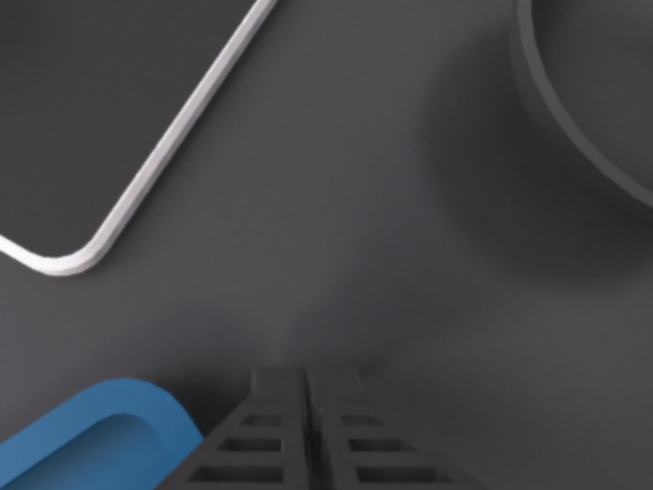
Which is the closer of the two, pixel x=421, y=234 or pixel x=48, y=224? Pixel x=48, y=224.
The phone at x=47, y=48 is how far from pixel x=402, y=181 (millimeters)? About 85 millimetres.
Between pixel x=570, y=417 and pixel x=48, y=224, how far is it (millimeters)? About 119 millimetres.
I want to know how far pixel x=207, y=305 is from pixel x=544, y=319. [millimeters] About 77 millimetres.
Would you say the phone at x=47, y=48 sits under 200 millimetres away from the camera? Yes.
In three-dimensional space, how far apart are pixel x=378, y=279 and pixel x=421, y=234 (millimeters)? About 15 millimetres.
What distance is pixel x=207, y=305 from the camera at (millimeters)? About 116 millimetres.
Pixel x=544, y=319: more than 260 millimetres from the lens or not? No.
